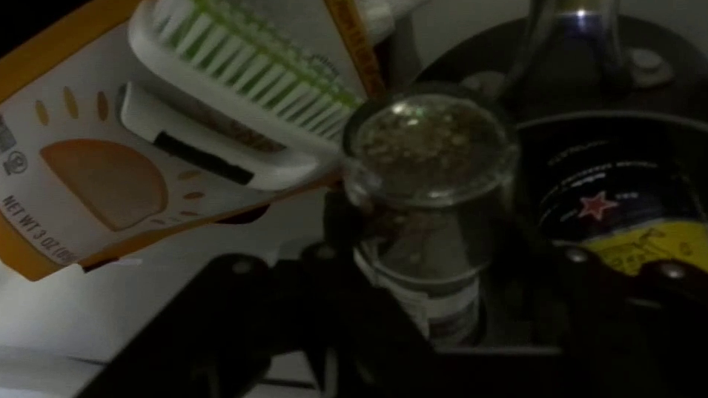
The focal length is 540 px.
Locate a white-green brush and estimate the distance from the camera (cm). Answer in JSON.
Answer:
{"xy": [241, 94], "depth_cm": 20.5}

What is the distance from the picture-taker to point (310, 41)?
21.7cm

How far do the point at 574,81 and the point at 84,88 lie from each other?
0.183 meters

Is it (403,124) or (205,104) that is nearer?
(403,124)

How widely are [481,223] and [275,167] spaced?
0.134 metres

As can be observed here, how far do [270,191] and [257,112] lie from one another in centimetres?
6.8

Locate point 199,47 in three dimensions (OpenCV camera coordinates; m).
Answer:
(-0.055, -0.053, 0.186)

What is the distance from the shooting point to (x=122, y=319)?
0.356 metres

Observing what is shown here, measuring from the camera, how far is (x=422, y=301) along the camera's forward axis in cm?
15.3

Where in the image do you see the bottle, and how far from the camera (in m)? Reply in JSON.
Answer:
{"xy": [430, 153], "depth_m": 0.130}

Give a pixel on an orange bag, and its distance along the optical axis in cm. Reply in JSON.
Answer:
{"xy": [85, 161], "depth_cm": 22.1}

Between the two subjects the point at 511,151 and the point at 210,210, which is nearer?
the point at 511,151

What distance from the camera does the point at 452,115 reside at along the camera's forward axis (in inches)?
5.27

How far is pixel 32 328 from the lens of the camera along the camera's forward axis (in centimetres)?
35.0

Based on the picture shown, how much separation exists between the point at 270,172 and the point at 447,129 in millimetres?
129

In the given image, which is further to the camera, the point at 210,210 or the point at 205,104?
the point at 210,210

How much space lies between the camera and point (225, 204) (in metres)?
0.267

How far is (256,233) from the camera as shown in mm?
376

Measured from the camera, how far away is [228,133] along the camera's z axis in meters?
0.236

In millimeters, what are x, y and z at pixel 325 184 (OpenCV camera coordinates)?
(-16, -8, 298)
